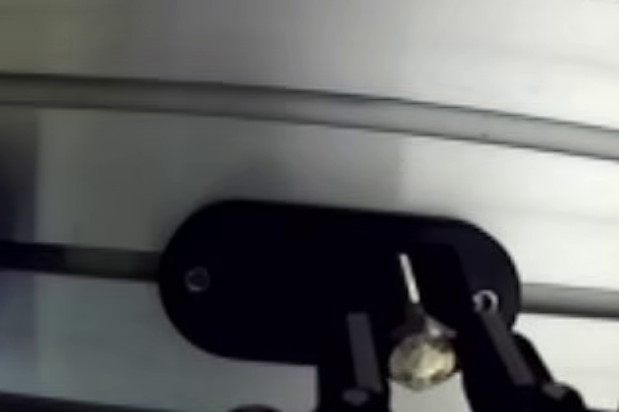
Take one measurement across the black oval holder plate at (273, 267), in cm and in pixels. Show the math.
Actual span ≈ 10.4 cm
Opposite edges: (158, 273), (520, 301)
Apparent span = √((520 - 158)² + (301 - 273)²) = 363 px
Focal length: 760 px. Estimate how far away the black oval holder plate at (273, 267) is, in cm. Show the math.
Distance from the camera = focal length · actual span / apparent span = 760 · 10.4 / 363 = 21.8 cm
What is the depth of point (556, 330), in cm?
22.6
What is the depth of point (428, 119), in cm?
21.6
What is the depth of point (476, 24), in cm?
20.5
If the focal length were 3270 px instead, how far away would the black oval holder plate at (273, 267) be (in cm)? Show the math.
Distance from the camera = focal length · actual span / apparent span = 3270 · 10.4 / 363 = 93.7 cm
